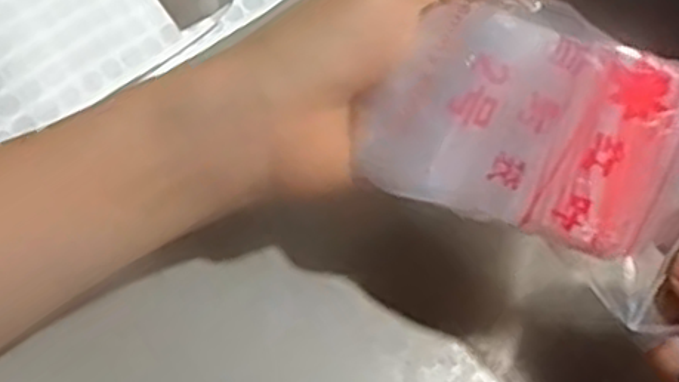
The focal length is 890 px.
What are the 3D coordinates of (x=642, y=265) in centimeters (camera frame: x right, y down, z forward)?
(10.0, 2.4, 32.2)

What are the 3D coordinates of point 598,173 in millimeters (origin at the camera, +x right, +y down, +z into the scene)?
(81, -6, 302)

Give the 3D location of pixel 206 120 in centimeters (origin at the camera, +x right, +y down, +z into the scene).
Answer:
(-4.5, -2.4, 29.9)

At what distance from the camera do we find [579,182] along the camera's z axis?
0.30 metres

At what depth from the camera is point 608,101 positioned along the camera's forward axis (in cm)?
29.9

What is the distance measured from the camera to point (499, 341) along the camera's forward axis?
0.38m

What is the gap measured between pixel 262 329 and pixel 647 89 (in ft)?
0.55

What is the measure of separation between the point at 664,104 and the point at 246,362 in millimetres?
179

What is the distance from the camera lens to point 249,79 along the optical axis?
30.0 centimetres

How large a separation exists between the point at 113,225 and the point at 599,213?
163mm

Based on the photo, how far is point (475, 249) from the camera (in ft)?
1.26

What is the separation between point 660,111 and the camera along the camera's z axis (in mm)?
302

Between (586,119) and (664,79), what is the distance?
0.089ft

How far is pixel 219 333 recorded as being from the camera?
0.36 meters

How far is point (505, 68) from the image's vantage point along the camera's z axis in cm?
30.7

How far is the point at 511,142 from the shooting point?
1.014 feet
